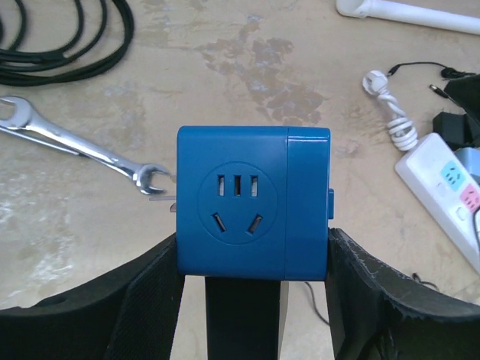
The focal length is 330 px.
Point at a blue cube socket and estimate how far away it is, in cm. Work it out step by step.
Position in the image: (253, 192)
Edge pixels: (254, 126), (254, 277)
Size in pixels = 277 - 126 = 151 px
True size: about 5.6 cm
Depth = focal length * true size / size in pixels = 330 * 5.6 / 151 = 12.2 cm
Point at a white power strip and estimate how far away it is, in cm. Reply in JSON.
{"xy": [436, 176], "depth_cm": 43.2}
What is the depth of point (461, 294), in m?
0.43
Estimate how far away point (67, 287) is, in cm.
28.9
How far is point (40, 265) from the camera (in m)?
0.29
